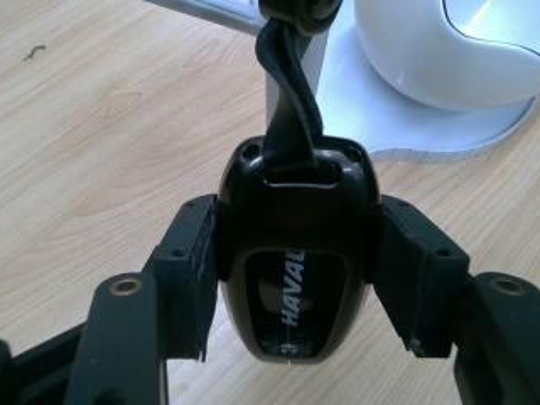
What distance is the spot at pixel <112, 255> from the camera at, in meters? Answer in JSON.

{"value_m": 0.219}

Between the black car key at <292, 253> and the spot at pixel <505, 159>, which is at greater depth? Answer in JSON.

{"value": "spot at pixel <505, 159>"}

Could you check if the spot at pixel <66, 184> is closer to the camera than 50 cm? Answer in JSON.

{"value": true}

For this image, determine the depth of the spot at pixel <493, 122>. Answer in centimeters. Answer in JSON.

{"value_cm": 24.5}

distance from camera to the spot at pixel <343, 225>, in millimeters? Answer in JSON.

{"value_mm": 90}

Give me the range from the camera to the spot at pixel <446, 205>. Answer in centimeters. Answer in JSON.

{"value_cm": 23.7}

